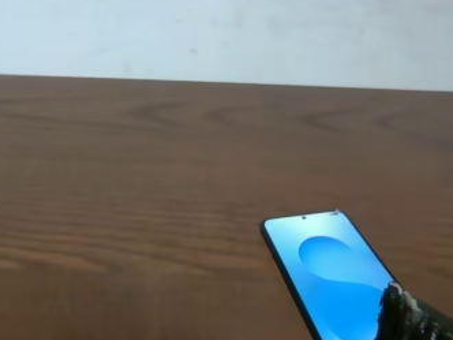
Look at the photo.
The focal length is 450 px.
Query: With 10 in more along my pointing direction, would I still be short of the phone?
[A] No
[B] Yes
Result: A
